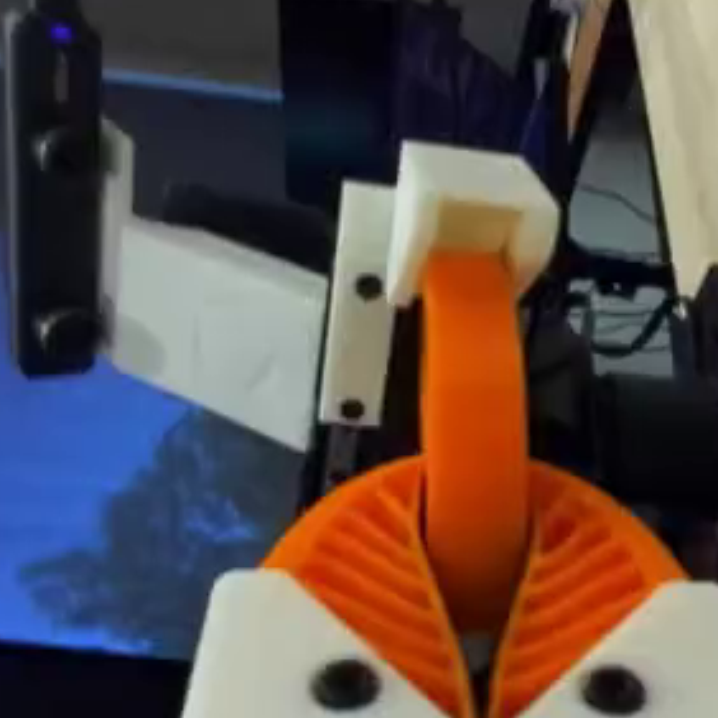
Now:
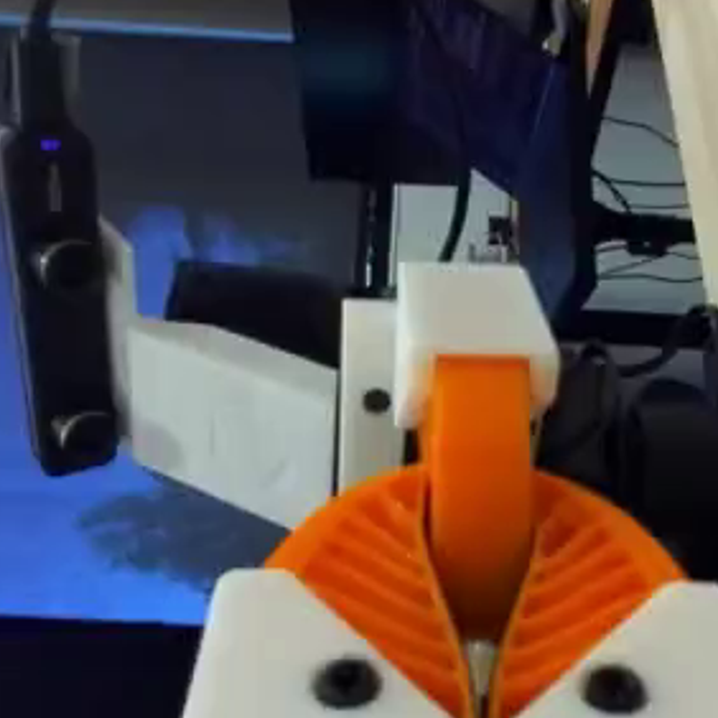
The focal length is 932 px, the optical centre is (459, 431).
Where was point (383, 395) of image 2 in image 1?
[376, 281]
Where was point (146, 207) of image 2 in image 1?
hidden
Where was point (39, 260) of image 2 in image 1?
[39, 148]
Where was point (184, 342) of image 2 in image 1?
[176, 240]
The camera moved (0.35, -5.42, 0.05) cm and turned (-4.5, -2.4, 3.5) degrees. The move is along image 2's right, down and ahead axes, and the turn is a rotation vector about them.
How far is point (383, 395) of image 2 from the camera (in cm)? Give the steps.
Same point in image 1: (376, 281)
Lens distortion: small
With the camera's turn undone = (376, 281) rotated by (4.5, 2.4, -3.5) degrees = (403, 210)
Parallax in y = 210 - 395 = -185 px
Pixels from centre = 210 - 431 = -221 px
Depth = (focal length · move down - pixels from centre · move ahead) / parallax = (932 · (-5.42) - (-221) · 0.05) / (-185) = (-5051.44 - (-11.05)) / (-185) = -5040.39 / (-185) = 27.2 cm
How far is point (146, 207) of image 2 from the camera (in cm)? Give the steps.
Same point in image 1: hidden, so can't triangulate
Depth by eye ≈ 288.0 cm
